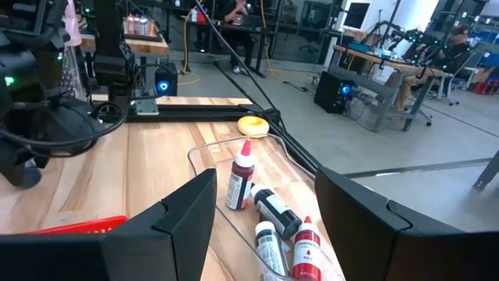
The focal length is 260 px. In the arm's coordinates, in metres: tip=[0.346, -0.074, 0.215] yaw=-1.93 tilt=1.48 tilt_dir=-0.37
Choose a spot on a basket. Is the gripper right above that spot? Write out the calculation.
Basket: pixel (97, 225)
Going straight down, the gripper lands: below the picture
Gap right in the picture ≈ -0.161 m
Gap up in the picture ≈ 0.123 m
Picture right, in the arm's axes = (cos(yaw), sin(yaw)) = (cos(-1.93), sin(-1.93)) = (-0.352, -0.936)
Picture up, in the arm's axes = (-sin(yaw), cos(yaw)) = (0.936, -0.352)
Move = gap right × picture right + gap up × picture up = -0.161 × (-0.352, -0.936) + 0.123 × (0.936, -0.352) = (0.172, 0.107) m
New position = tip + move = (0.346, -0.074) + (0.172, 0.107) = (0.518, 0.033) m
Distance to move = √(0.172² + 0.107²) = 0.203 m
Lined up (within 0.02 m)? 0.203 ≥ 0.02, so no
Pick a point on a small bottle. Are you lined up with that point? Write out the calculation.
Small bottle: pixel (276, 211)
Going straight down, the gripper lands: below the picture
Gap right in the picture ≈ 0.055 m
Gap up in the picture ≈ 0.204 m
Picture right, in the arm's axes = (cos(yaw), sin(yaw)) = (cos(-1.93), sin(-1.93)) = (-0.352, -0.936)
Picture up, in the arm's axes = (-sin(yaw), cos(yaw)) = (0.936, -0.352)
Move = gap right × picture right + gap up × picture up = 0.055 × (-0.352, -0.936) + 0.204 × (0.936, -0.352) = (0.172, -0.123) m
New position = tip + move = (0.346, -0.074) + (0.172, -0.123) = (0.518, -0.197) m
Distance to move = √(0.172² + (-0.123)²) = 0.211 m
Lined up (within 0.02 m)? 0.211 ≥ 0.02, so no
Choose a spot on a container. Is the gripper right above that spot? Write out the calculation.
Container: pixel (279, 174)
Going straight down, the gripper lands: below the picture
Gap right in the picture ≈ 0.081 m
Gap up in the picture ≈ 0.355 m
Picture right, in the arm's axes = (cos(yaw), sin(yaw)) = (cos(-1.93), sin(-1.93)) = (-0.352, -0.936)
Picture up, in the arm's axes = (-sin(yaw), cos(yaw)) = (0.936, -0.352)
Move = gap right × picture right + gap up × picture up = 0.081 × (-0.352, -0.936) + 0.355 × (0.936, -0.352) = (0.304, -0.201) m
New position = tip + move = (0.346, -0.074) + (0.304, -0.201) = (0.650, -0.275) m
Distance to move = √(0.304² + (-0.201)²) = 0.364 m
Lined up (within 0.02 m)? 0.364 ≥ 0.02, so no
